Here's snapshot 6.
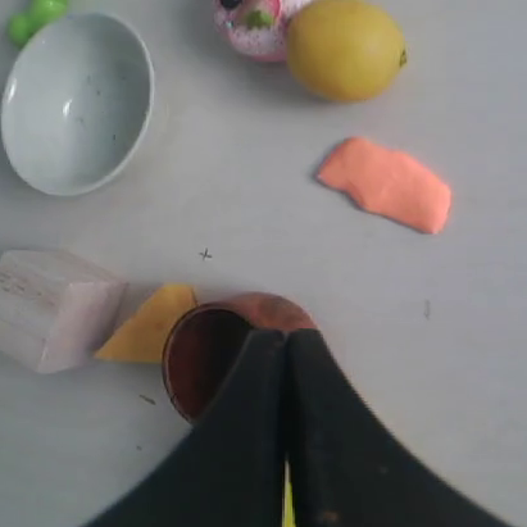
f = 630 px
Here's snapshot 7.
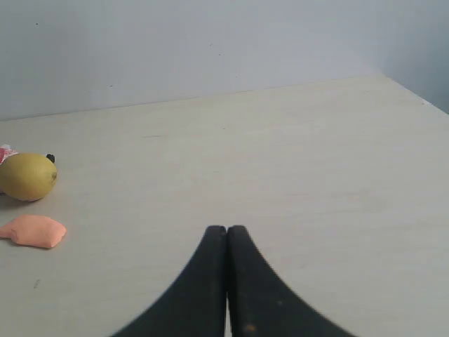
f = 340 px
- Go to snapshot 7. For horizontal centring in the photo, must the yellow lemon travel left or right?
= right
